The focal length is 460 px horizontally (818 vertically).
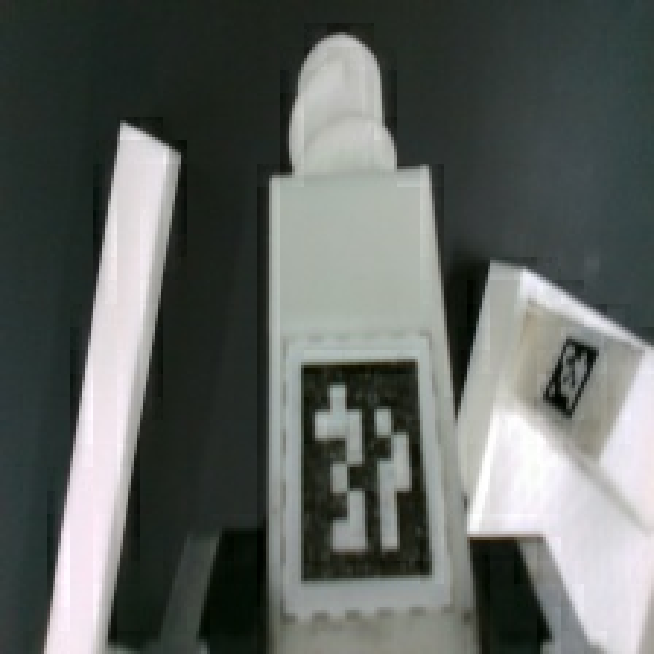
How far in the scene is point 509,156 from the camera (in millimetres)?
252

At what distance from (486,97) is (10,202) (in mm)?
238

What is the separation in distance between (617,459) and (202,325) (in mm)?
184

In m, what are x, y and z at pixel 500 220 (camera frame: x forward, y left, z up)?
(0.255, -0.093, 0.031)

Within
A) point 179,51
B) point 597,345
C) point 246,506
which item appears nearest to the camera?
point 597,345

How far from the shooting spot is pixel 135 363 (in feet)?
0.67

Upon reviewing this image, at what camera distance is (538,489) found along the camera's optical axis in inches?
10.57

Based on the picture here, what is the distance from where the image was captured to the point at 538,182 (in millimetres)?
256

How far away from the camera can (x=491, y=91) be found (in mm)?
248

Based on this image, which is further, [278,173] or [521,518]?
[521,518]

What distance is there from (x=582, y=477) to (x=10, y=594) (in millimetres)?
313

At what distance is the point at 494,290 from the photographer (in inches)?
9.72

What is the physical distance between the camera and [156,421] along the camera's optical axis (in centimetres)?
23.5

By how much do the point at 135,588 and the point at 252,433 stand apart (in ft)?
0.25

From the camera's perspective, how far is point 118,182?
0.20 meters

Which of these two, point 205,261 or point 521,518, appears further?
point 521,518

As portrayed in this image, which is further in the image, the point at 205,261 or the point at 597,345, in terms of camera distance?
the point at 205,261

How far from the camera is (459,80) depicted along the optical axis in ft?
0.80

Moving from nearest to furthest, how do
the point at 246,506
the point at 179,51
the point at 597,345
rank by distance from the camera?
1. the point at 597,345
2. the point at 179,51
3. the point at 246,506

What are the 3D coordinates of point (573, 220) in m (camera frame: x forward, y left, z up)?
(0.261, -0.136, 0.032)

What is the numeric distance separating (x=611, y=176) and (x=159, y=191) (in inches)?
9.52

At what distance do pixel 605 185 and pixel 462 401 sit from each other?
0.11 metres

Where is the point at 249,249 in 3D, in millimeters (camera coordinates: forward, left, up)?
(235, 42, 21)
